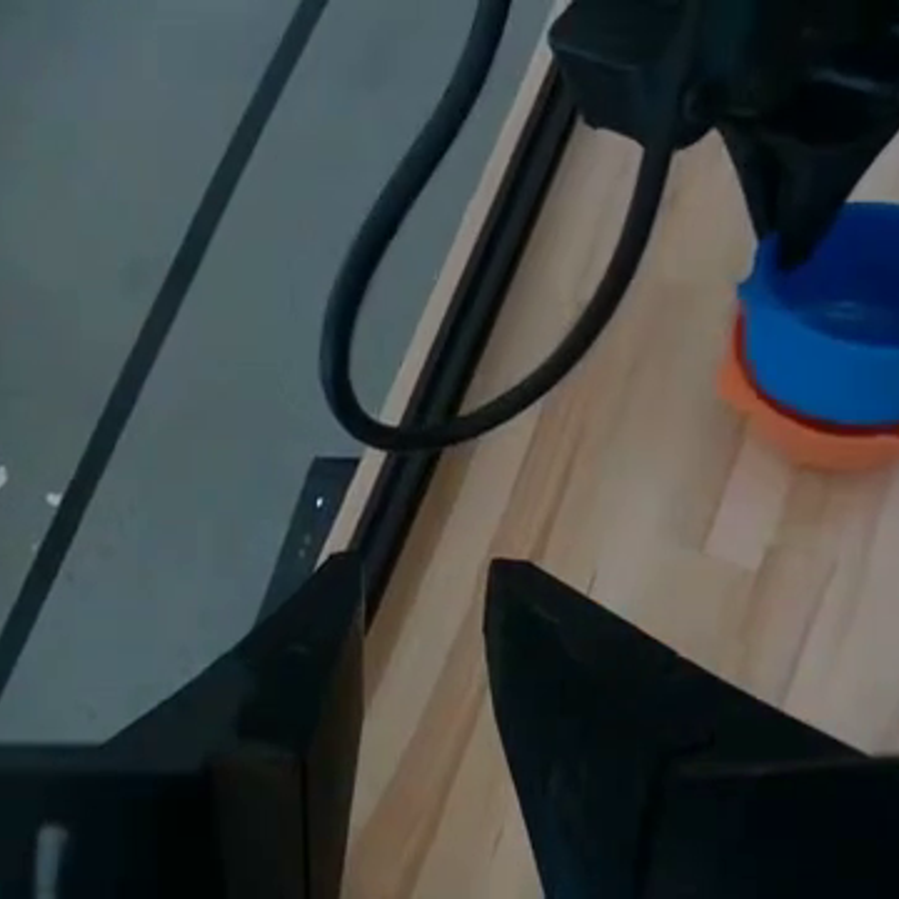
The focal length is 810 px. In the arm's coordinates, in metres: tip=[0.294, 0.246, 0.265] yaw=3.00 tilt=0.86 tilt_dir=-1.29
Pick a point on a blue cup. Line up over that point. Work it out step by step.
Blue cup: pixel (875, 323)
Where the gripper would land: (669, 739)
Gap right in the image ≈ 0.105 m
Gap up in the image ≈ 0.148 m
Image right, in the arm's axes = (cos(yaw), sin(yaw)) = (cos(3.00), sin(3.00)) = (-0.990, 0.141)
Image up, in the arm's axes = (-sin(yaw), cos(yaw)) = (-0.141, -0.990)
Move = gap right × image right + gap up × image up = 0.105 × (-0.990, 0.141) + 0.148 × (-0.141, -0.990) = (-0.125, -0.132) m
Target = tip + move = (0.294, 0.246) + (-0.125, -0.132) = (0.169, 0.114) m
Length of the move = √((-0.125)² + (-0.132)²) = 0.182 m
Lined up before the move (within 0.02 m)? 0.182 ≥ 0.02, so no
